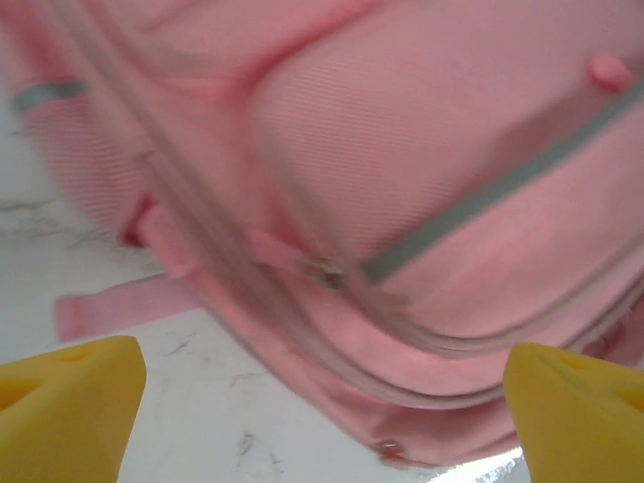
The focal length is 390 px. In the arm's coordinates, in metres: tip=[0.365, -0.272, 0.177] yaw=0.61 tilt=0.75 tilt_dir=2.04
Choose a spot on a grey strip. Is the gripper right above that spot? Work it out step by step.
Grey strip: pixel (419, 240)
Where the gripper would land: (301, 350)
Offset right in the image ≈ 0.040 m
Offset up in the image ≈ 0.042 m
Image right, in the arm's axes = (cos(yaw), sin(yaw)) = (cos(0.61), sin(0.61)) = (0.820, 0.573)
Image up, in the arm's axes = (-sin(yaw), cos(yaw)) = (-0.573, 0.820)
Move = offset right × image right + offset up × image up = 0.040 × (0.820, 0.573) + 0.042 × (-0.573, 0.820) = (0.009, 0.057) m
Goal = tip + move = (0.365, -0.272) + (0.009, 0.057) = (0.374, -0.215) m
Length of the move = √(0.009² + 0.057²) = 0.058 m
Lined up (within 0.02 m)? 0.058 ≥ 0.02, so no
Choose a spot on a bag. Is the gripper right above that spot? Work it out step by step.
Bag: pixel (392, 188)
Where the gripper would land: (301, 350)
Offset right in the image ≈ 0.032 m
Offset up in the image ≈ 0.063 m
Image right, in the arm's axes = (cos(yaw), sin(yaw)) = (cos(0.61), sin(0.61)) = (0.820, 0.573)
Image up, in the arm's axes = (-sin(yaw), cos(yaw)) = (-0.573, 0.820)
Move = offset right × image right + offset up × image up = 0.032 × (0.820, 0.573) + 0.063 × (-0.573, 0.820) = (-0.010, 0.070) m
Goal = tip + move = (0.365, -0.272) + (-0.010, 0.070) = (0.355, -0.202) m
Length of the move = √((-0.010)² + 0.070²) = 0.071 m
Lined up (within 0.02 m)? 0.071 ≥ 0.02, so no
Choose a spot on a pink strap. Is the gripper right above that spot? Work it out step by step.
Pink strap: pixel (137, 302)
Where the gripper would land: (301, 350)
Offset right in the image ≈ -0.098 m
Offset up in the image ≈ 0.024 m
Image right, in the arm's axes = (cos(yaw), sin(yaw)) = (cos(0.61), sin(0.61)) = (0.820, 0.573)
Image up, in the arm's axes = (-sin(yaw), cos(yaw)) = (-0.573, 0.820)
Move = offset right × image right + offset up × image up = -0.098 × (0.820, 0.573) + 0.024 × (-0.573, 0.820) = (-0.094, -0.036) m
Goal = tip + move = (0.365, -0.272) + (-0.094, -0.036) = (0.271, -0.308) m
Length of the move = √((-0.094)² + (-0.036)²) = 0.101 m
Lined up (within 0.02 m)? 0.101 ≥ 0.02, so no
